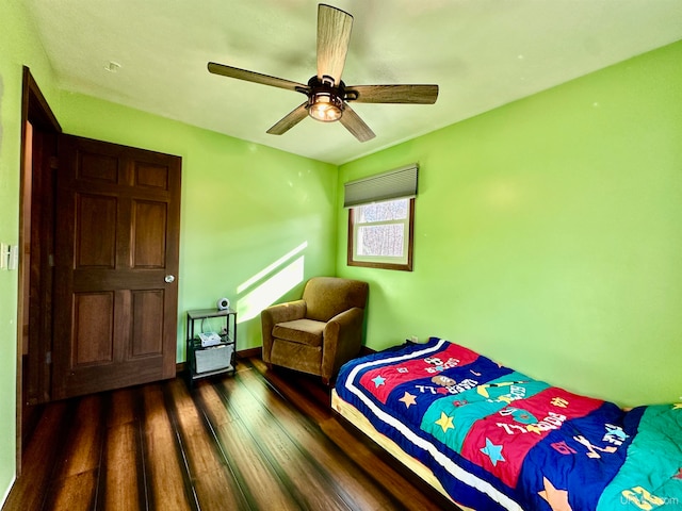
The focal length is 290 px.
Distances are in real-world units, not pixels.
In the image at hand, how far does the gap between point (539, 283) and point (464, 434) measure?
1241 mm

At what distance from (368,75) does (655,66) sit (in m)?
1.65

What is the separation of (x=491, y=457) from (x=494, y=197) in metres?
1.82

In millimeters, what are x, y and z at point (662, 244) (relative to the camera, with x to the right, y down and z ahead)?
(1796, -63, 1602)

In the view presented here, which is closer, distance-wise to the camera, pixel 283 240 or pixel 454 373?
pixel 454 373

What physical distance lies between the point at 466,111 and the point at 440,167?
0.50 metres

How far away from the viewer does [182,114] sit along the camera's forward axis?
265 cm

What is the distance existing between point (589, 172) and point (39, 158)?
388 cm

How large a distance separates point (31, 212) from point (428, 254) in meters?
3.28

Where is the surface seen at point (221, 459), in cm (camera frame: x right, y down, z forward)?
(-71, 121, 170)

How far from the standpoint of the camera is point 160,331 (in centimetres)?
262

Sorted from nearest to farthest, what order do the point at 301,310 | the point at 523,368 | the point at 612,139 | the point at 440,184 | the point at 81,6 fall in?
1. the point at 81,6
2. the point at 612,139
3. the point at 523,368
4. the point at 440,184
5. the point at 301,310

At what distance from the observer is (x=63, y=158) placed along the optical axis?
7.21 feet

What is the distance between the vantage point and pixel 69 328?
88.5 inches

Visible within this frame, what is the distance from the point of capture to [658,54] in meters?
1.62

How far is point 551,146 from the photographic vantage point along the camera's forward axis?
203 cm

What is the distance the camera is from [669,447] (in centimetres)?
130

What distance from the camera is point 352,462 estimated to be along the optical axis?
5.68 feet

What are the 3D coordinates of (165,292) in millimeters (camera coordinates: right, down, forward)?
(-1608, 337, 2627)

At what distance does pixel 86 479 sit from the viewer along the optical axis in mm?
1512

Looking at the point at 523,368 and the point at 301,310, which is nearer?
the point at 523,368

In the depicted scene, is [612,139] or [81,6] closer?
[81,6]

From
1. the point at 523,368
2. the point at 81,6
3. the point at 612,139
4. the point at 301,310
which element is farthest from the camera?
the point at 301,310
